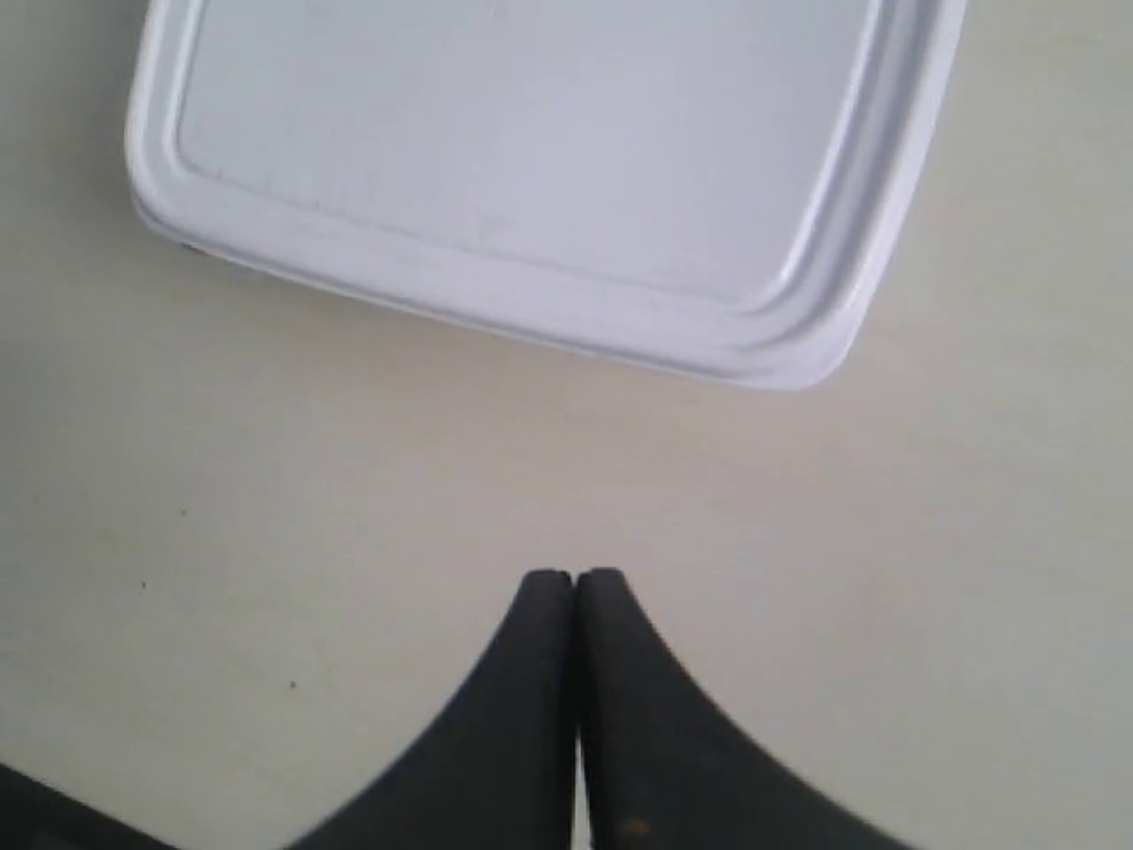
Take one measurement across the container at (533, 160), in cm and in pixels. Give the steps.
Physical size ≈ 18.6 cm
Edges: (133, 194), (912, 194)
Size in the image = 912 - 133 = 779 px
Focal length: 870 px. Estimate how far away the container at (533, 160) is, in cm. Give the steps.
Distance from the camera = focal length · physical size / size in the image = 870 · 18.6 / 779 = 20.8 cm
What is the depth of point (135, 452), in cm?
30.2
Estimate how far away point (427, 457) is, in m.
0.27
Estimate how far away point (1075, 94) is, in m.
0.23
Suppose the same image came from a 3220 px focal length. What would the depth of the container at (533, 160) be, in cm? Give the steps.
Distance from the camera = focal length · physical size / size in the image = 3220 · 18.6 / 779 = 76.9 cm
